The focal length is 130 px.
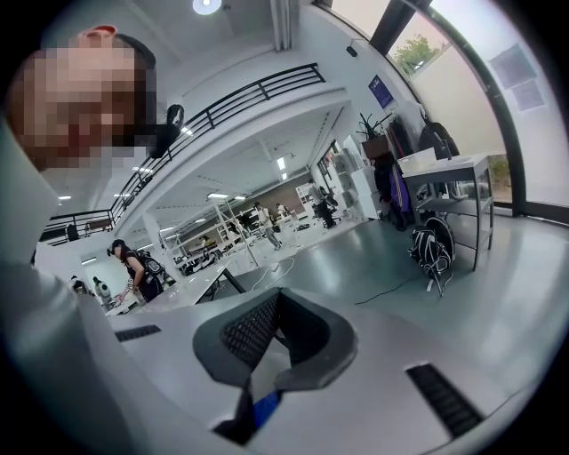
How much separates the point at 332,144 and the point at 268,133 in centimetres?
297.9

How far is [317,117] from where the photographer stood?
2773 millimetres

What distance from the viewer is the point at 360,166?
7.591ft

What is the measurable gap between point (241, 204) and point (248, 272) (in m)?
3.32

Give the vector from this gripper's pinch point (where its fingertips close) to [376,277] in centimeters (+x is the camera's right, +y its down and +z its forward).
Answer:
(84.4, 42.1, 89.5)

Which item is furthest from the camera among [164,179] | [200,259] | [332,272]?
[200,259]

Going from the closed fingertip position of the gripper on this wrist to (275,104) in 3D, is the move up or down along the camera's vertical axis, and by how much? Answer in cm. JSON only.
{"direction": "up", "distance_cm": 220.8}

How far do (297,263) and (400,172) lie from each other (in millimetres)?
2012

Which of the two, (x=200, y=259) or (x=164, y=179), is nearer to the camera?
(x=164, y=179)

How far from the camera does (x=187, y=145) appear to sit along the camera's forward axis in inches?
94.71

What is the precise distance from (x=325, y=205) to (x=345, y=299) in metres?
3.25

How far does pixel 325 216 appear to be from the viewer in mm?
3968

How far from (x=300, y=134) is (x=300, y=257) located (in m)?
3.32

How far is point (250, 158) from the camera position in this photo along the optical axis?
3596 millimetres

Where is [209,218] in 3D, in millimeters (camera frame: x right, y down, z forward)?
(-2887, -247, 4945)

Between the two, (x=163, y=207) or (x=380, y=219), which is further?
(x=163, y=207)

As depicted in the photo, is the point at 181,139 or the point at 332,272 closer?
the point at 332,272

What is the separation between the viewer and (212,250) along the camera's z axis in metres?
2.73

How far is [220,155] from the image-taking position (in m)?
2.32

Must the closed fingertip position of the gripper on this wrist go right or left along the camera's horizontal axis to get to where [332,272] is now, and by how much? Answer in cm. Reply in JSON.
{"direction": "right", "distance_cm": 58.6}

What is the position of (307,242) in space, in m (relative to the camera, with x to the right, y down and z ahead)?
(0.694, 0.495, 3.669)

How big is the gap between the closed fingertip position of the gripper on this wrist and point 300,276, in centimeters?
170.1

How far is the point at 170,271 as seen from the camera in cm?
269.6

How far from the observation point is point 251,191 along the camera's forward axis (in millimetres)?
5171

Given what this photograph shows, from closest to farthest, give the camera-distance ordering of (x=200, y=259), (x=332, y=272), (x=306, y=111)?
(x=332, y=272), (x=306, y=111), (x=200, y=259)

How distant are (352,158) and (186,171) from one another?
11.375ft

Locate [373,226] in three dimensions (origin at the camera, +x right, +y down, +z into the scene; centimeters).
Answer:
(164.8, 3.2, 213.9)
